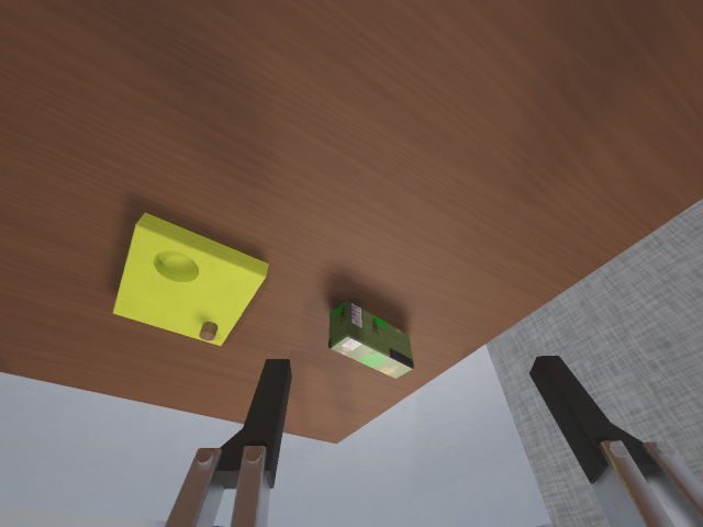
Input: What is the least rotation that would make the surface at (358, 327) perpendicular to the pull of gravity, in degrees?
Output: 90
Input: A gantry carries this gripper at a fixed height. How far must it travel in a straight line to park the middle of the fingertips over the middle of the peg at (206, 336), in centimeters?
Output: 10.8
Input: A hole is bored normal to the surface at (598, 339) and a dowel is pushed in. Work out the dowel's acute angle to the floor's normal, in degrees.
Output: 90
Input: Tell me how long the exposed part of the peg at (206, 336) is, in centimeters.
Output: 0.7
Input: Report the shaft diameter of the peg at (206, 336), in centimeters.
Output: 0.8
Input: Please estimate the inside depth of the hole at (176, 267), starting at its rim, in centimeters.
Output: 0.6
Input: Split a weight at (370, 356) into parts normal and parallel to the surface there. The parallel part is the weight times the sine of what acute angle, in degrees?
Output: 0
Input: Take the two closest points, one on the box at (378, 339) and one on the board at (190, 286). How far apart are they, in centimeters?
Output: 4.6
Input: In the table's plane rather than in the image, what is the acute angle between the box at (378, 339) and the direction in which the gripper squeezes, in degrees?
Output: 41
